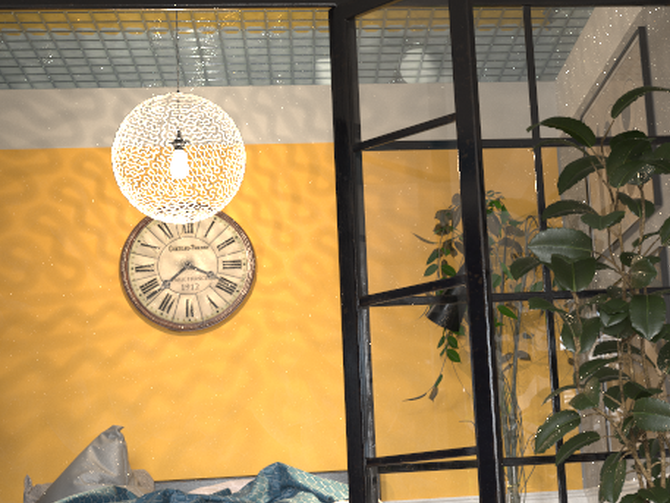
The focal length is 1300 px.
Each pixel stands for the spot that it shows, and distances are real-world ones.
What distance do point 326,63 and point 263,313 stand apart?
1415 millimetres

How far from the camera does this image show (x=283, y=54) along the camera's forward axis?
7.06 m

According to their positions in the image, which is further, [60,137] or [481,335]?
[60,137]

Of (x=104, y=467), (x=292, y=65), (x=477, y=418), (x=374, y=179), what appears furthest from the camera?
(x=292, y=65)

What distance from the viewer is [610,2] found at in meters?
4.82

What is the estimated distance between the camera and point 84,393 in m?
7.12

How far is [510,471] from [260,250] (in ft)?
10.3

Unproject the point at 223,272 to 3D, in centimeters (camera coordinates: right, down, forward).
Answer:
(-60, 11, 724)

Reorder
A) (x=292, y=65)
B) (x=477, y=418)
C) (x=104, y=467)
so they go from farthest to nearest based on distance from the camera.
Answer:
1. (x=292, y=65)
2. (x=104, y=467)
3. (x=477, y=418)

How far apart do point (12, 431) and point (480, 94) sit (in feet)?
11.7

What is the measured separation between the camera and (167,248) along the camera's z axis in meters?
7.26

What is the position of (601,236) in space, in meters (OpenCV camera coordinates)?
(0.97, -0.05, 4.63)

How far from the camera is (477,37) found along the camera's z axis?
4785 mm

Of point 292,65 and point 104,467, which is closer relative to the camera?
point 104,467

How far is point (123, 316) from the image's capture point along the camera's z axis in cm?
721

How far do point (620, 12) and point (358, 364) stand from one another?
1667mm

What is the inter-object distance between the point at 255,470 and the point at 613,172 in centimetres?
360

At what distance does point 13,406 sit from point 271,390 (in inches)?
53.2

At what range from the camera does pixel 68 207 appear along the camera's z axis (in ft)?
24.1

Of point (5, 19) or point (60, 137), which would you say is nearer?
point (5, 19)

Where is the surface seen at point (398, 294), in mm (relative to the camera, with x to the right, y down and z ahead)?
(215, 144, 4390)

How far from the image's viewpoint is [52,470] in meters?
7.03

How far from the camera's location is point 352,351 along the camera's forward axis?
450 centimetres
